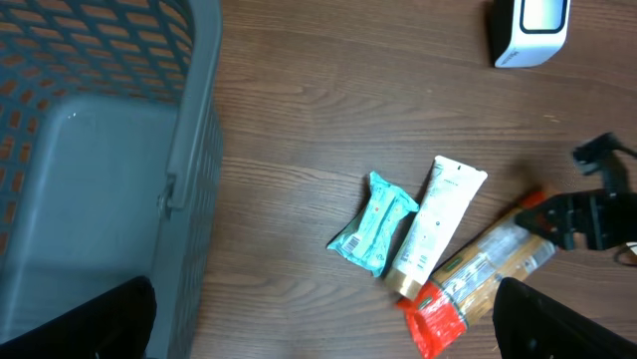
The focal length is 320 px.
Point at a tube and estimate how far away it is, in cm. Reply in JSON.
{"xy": [456, 180], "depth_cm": 46.2}
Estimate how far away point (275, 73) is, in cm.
49.2
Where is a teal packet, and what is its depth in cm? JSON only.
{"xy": [361, 242], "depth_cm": 44.3}
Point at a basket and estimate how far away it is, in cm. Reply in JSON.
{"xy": [111, 131], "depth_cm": 45.2}
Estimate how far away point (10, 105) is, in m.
0.370
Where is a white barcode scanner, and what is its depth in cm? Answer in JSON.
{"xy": [530, 21], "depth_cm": 46.9}
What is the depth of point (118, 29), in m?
0.303
